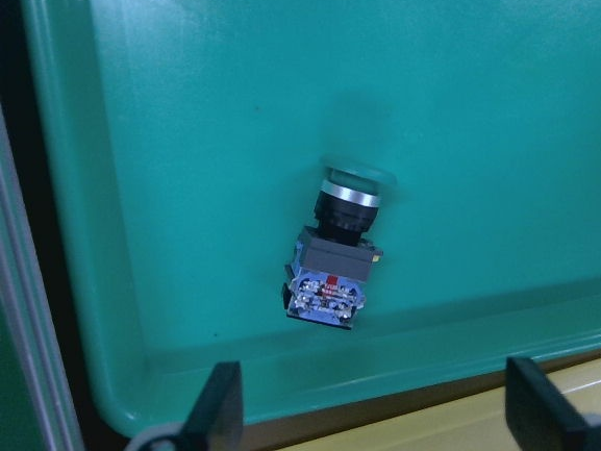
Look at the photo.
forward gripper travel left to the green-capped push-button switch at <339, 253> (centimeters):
5.7
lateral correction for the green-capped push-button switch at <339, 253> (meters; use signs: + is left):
0.010
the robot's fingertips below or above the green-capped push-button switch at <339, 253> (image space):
below
